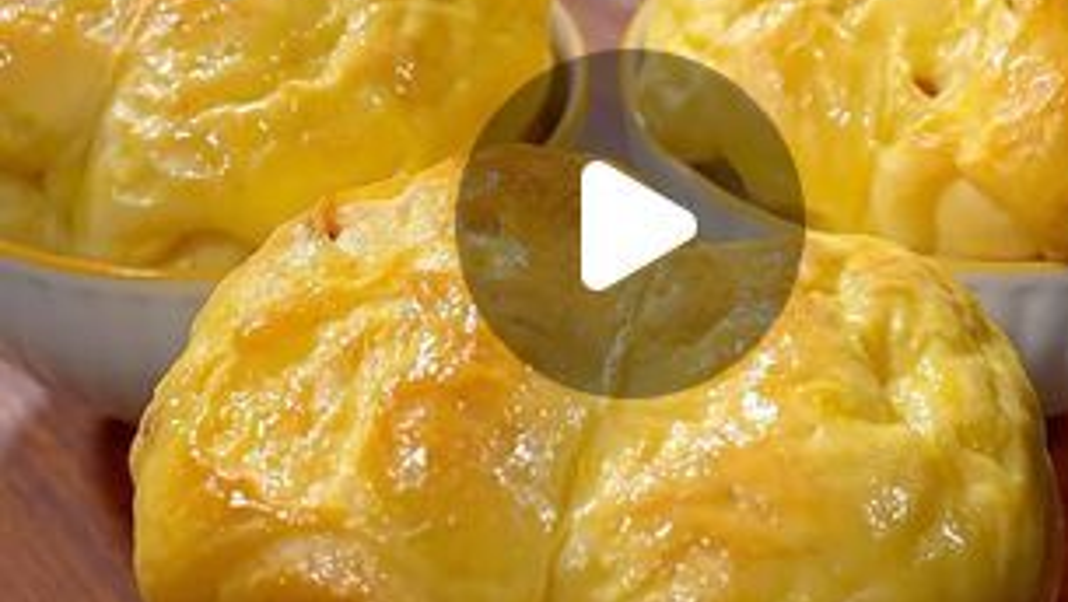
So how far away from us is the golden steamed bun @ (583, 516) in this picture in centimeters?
I'd say 56.0 cm.
